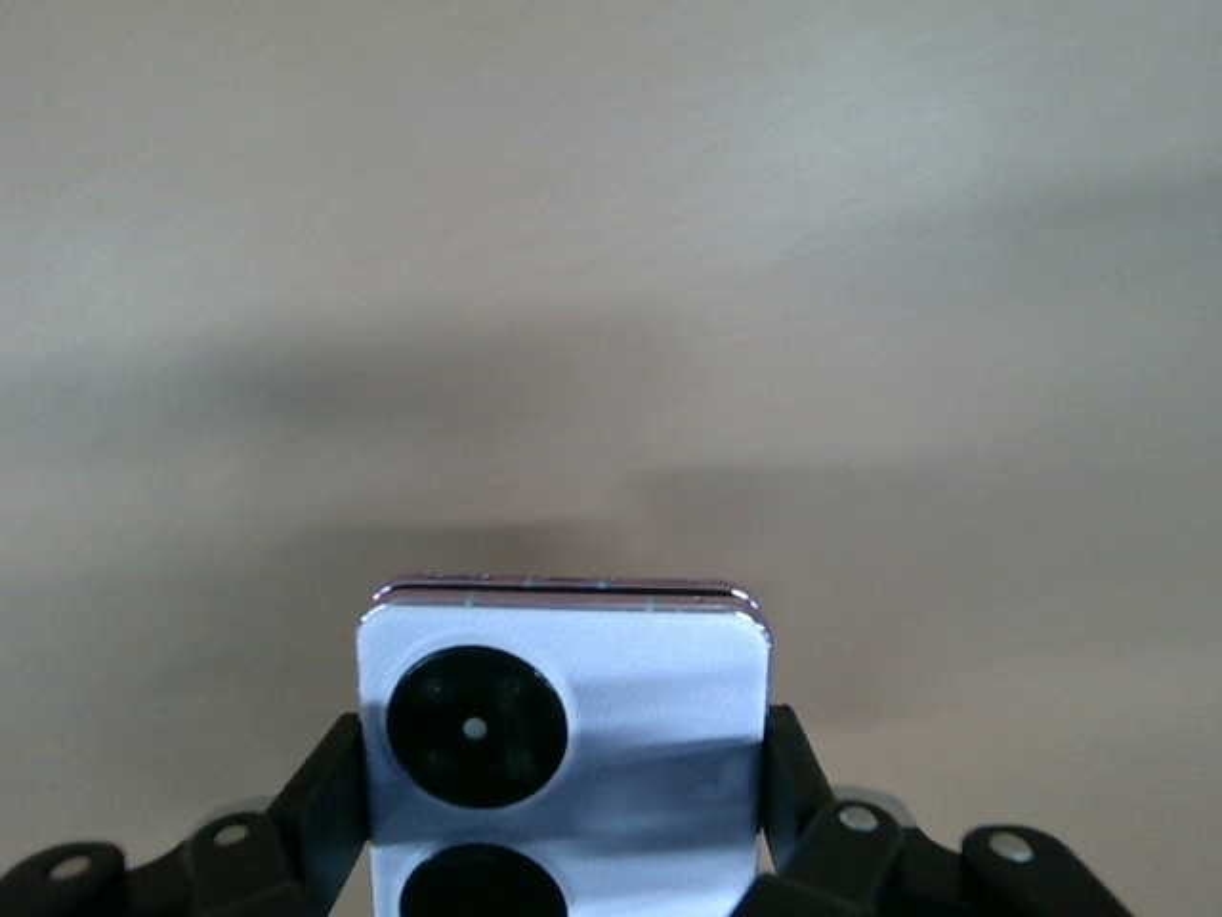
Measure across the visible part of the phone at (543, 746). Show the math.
Actual size ≈ 7.2 cm
Endpoints: (365, 746), (760, 746)
Size in pixels = 760 - 365 = 395 px
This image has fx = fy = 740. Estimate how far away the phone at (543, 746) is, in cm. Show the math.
Depth = focal length · actual size / size in pixels = 740 · 7.2 / 395 = 13.5 cm
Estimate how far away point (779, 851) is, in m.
0.127
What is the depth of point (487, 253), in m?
0.205
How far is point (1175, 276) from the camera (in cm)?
21.0
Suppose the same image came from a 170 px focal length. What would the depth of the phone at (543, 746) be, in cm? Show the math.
Depth = focal length · actual size / size in pixels = 170 · 7.2 / 395 = 3.1 cm
